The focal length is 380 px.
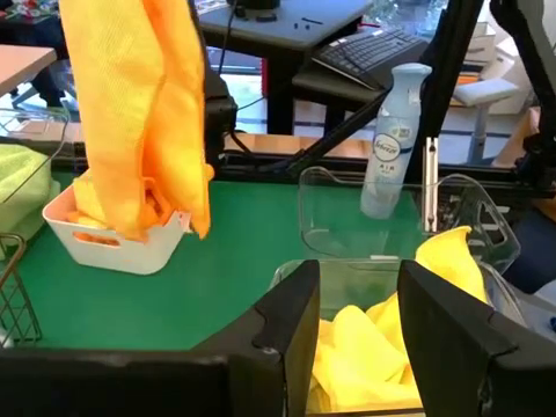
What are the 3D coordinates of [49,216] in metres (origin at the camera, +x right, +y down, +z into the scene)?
(-0.265, 0.009, 0.461)

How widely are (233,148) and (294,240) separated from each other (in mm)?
246

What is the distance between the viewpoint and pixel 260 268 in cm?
51.0

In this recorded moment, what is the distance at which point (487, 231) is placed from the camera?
1.507ft

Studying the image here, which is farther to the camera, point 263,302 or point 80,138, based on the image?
point 80,138

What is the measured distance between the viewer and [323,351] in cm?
31.1

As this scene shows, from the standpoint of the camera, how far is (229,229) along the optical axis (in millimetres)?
566

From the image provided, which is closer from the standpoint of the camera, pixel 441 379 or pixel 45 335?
pixel 441 379

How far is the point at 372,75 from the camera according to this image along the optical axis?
85.2cm

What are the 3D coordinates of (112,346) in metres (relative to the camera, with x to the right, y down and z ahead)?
(-0.177, 0.149, 0.418)

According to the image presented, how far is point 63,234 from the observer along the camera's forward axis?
1.508ft

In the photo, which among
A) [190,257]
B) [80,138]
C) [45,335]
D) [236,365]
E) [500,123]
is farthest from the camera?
[500,123]

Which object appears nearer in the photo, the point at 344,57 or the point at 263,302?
the point at 263,302

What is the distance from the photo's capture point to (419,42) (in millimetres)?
1089

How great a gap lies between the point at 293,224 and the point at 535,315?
136.4 centimetres

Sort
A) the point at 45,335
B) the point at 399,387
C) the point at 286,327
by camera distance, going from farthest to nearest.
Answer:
the point at 45,335
the point at 399,387
the point at 286,327

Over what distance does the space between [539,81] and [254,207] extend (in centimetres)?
49.7

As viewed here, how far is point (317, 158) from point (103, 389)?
602 mm

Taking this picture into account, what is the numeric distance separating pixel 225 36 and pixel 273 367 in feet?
3.096

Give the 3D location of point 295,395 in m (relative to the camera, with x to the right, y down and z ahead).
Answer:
(0.004, 0.036, 0.071)

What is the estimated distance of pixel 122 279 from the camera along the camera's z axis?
0.489 metres

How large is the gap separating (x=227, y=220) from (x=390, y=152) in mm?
262

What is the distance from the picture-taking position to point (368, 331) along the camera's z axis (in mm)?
291
